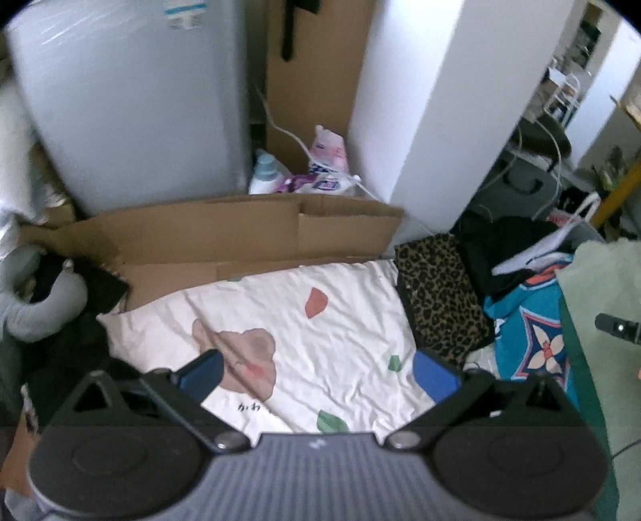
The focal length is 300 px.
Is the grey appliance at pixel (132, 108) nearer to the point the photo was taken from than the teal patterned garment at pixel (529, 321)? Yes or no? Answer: yes
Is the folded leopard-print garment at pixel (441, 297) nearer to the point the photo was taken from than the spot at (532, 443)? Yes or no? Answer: no
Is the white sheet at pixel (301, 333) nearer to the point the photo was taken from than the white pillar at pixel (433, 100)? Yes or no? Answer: no
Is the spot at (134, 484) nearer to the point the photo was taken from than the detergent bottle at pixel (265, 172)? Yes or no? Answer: yes
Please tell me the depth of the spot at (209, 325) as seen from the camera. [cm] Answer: 63.2 centimetres
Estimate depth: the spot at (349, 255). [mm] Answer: 742 millimetres
